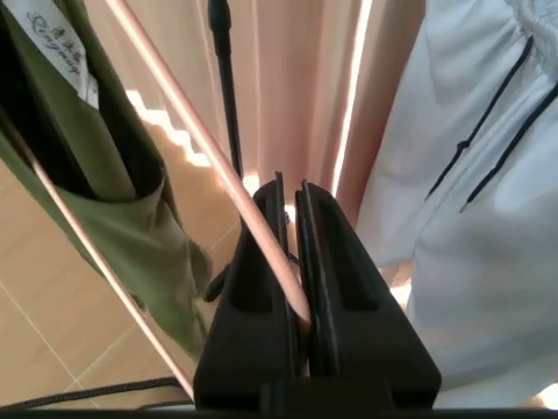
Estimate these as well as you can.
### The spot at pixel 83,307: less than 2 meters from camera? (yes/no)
Yes.

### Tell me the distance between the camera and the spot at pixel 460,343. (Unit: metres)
0.418 meters.

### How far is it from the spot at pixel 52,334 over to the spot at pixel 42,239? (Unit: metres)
0.342 meters.

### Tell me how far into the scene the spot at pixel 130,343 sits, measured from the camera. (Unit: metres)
1.062 meters.

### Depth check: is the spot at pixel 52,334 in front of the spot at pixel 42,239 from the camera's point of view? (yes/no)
Yes.

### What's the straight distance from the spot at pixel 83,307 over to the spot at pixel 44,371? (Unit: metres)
0.193 meters.

